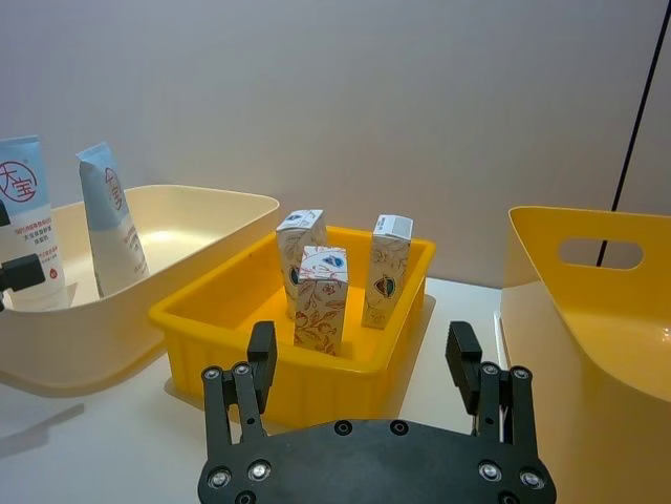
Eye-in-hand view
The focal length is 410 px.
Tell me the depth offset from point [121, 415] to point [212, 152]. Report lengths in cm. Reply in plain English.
Point [212, 152] is more remote from the camera than point [121, 415] by 28.7 centimetres.
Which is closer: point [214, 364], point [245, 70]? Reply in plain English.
In the comparison between point [214, 364] and point [245, 70], the closer to the camera is point [214, 364].
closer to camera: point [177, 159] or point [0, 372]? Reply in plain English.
Of point [177, 159] and point [0, 372], nearest the camera position is point [0, 372].
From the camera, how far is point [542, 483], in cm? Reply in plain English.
From where the picture was taken, point [542, 483] is about 10.2 centimetres away.
